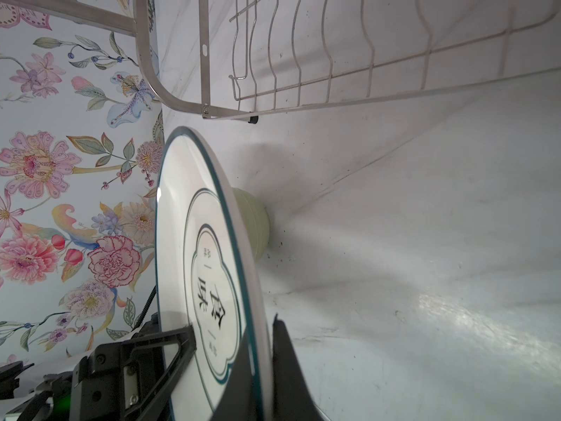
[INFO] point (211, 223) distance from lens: 14.8 cm
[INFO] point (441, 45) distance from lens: 17.5 cm
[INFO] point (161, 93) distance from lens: 24.7 cm
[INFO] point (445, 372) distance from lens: 21.0 cm
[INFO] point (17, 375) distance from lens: 39.1 cm
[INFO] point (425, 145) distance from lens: 19.2 cm
